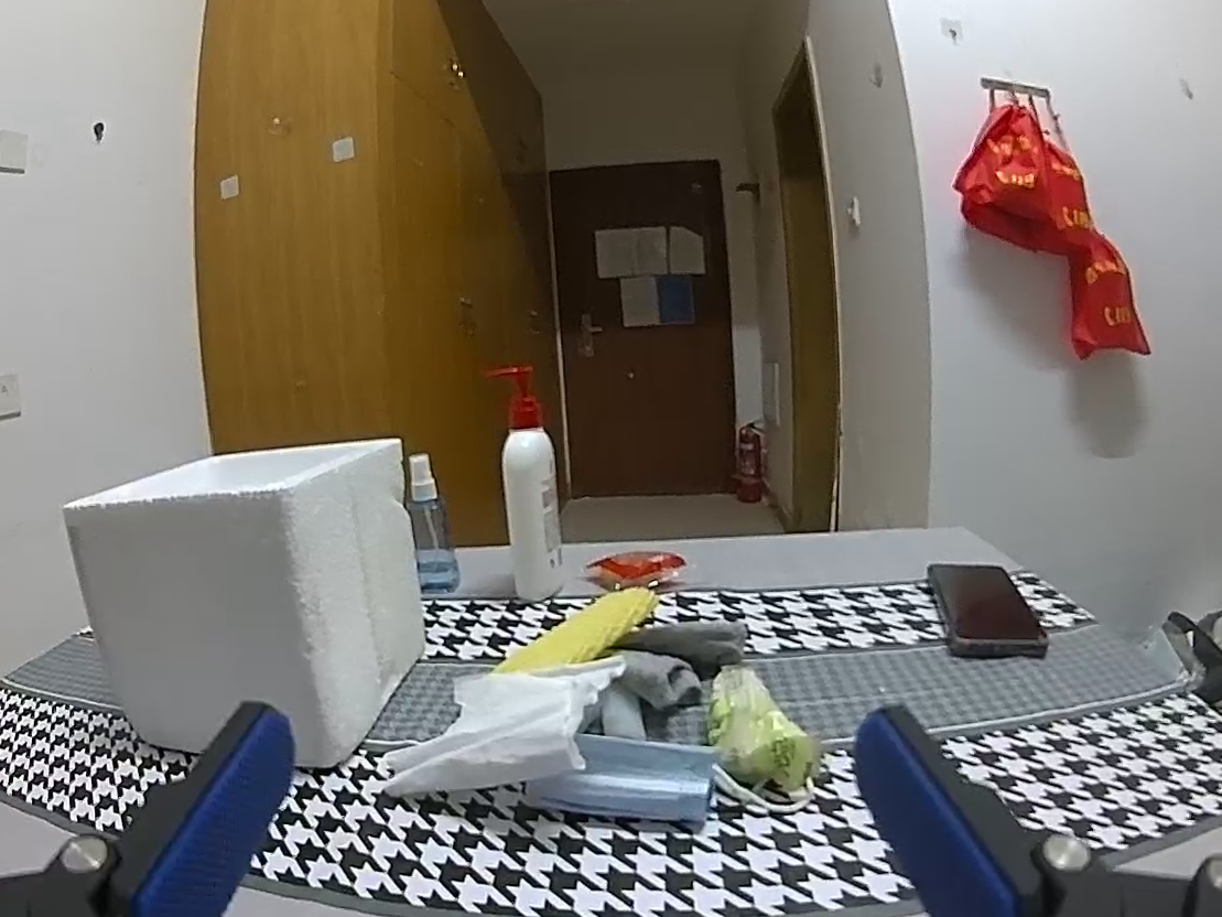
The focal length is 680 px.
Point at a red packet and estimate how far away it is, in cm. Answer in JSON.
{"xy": [635, 567], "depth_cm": 58.5}
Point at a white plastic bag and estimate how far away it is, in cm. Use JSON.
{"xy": [506, 724], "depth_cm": 29.8}
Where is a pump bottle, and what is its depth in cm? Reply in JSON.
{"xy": [530, 504], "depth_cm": 56.2}
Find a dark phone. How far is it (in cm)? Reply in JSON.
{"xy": [985, 608], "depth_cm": 44.2}
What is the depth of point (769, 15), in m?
2.265
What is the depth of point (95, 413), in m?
1.251
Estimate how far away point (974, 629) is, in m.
0.414
